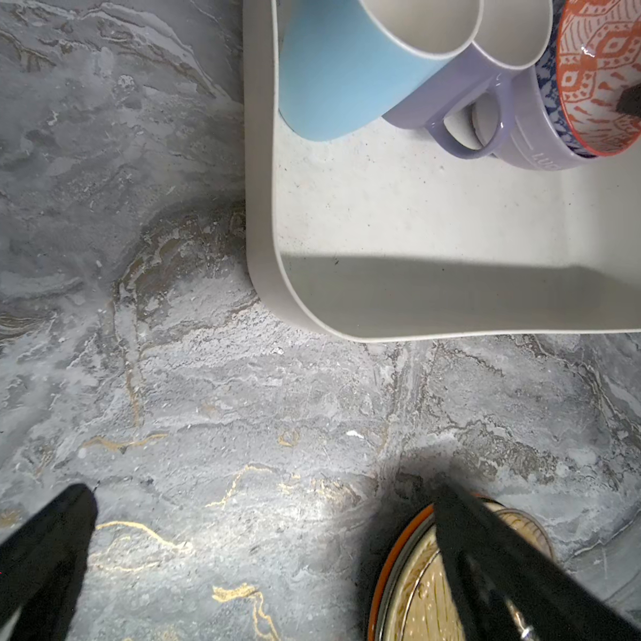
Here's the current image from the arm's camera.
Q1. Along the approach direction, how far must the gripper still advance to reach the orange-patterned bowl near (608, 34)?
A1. 26.6 centimeters

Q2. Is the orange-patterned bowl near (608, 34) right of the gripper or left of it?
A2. Right

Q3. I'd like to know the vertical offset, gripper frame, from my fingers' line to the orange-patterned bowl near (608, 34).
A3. 13.5 centimeters up

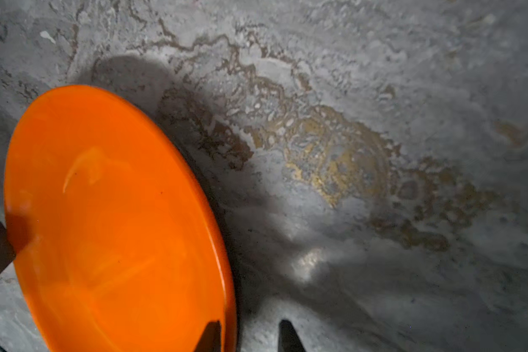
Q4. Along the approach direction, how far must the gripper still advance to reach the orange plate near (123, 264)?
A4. 4.8 centimeters

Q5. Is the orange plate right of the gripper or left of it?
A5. Left

